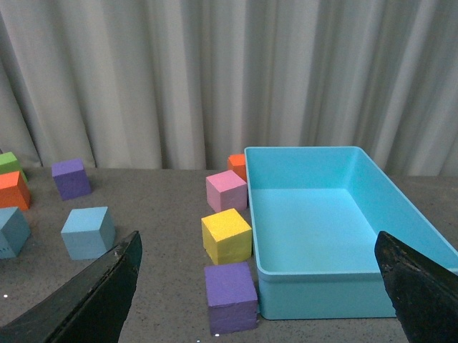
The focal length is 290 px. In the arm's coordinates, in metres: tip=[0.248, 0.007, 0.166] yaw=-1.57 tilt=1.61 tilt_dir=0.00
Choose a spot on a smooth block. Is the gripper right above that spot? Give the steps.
Smooth block: at (87, 232)
Where the gripper would land: below the picture
Error right in the picture ≈ -0.231 m
Error up in the picture ≈ 0.262 m
Picture right, in the arm's axes = (cos(yaw), sin(yaw)) = (cos(-1.57), sin(-1.57)) = (0.001, -1.000)
Picture up, in the arm's axes = (-sin(yaw), cos(yaw)) = (1.000, 0.001)
Move = error right × picture right + error up × picture up = -0.231 × (0.001, -1.000) + 0.262 × (1.000, 0.001) = (0.262, 0.231) m
Target = tip + move = (0.248, 0.007) + (0.262, 0.231) = (0.510, 0.238) m
Length of the move = √(0.262² + 0.231²) = 0.349 m
Lined up (within 0.02 m)? 0.349 ≥ 0.02, so no
